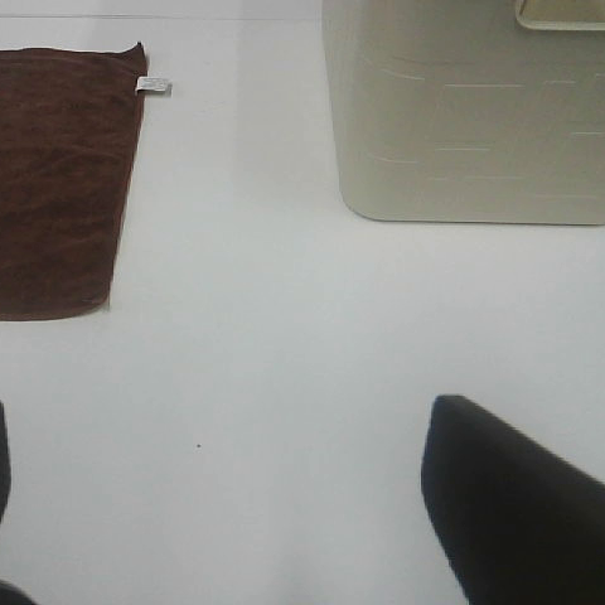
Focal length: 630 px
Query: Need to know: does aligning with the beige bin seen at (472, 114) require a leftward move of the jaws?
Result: no
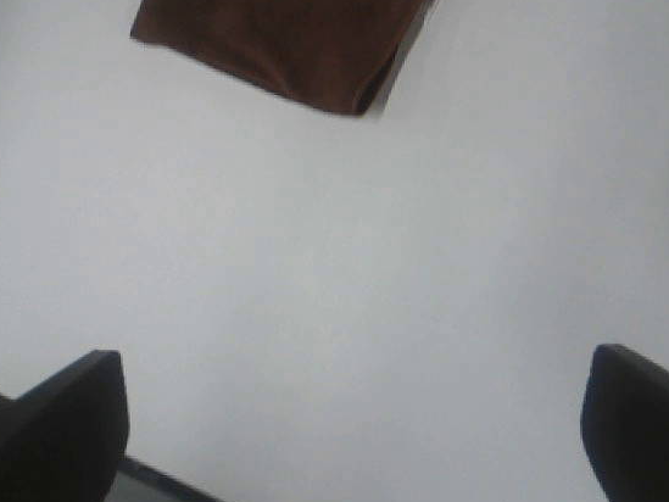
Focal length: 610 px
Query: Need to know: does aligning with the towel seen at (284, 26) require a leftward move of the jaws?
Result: yes
